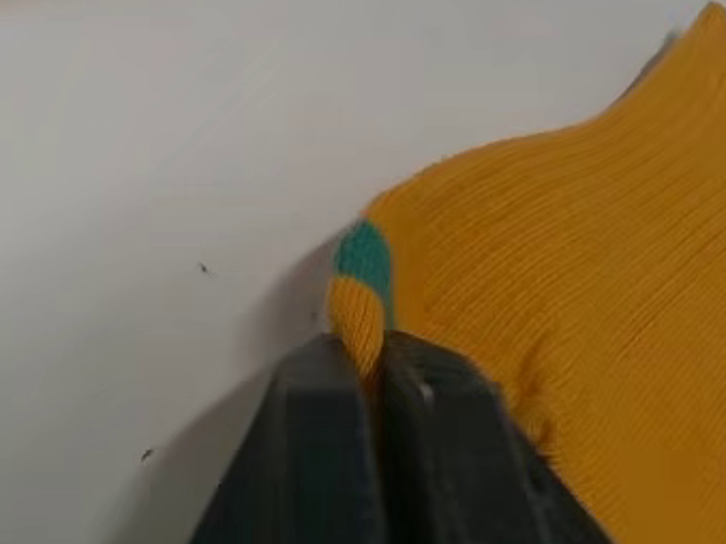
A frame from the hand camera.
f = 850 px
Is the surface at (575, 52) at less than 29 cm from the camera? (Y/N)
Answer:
Y
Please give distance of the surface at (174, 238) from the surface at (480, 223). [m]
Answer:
0.046 m
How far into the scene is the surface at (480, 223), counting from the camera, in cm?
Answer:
13.1 cm
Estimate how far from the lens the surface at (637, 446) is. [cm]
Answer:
12.4 cm
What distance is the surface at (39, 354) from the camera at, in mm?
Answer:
98 mm
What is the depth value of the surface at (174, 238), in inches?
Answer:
4.6 in
